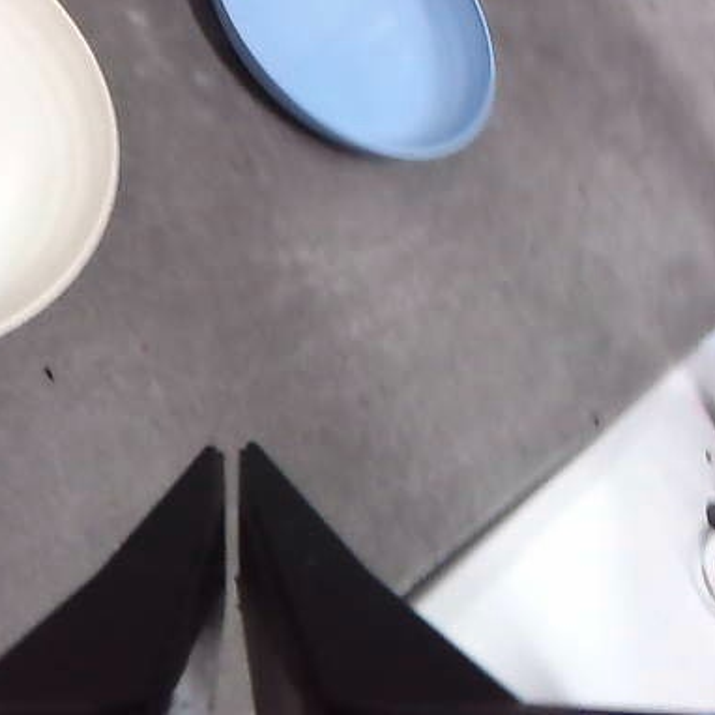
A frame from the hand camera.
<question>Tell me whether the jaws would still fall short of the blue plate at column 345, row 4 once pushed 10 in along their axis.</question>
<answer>Yes</answer>
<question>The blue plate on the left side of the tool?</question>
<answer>No</answer>
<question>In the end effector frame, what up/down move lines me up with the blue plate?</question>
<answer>Up: 1.6 in</answer>
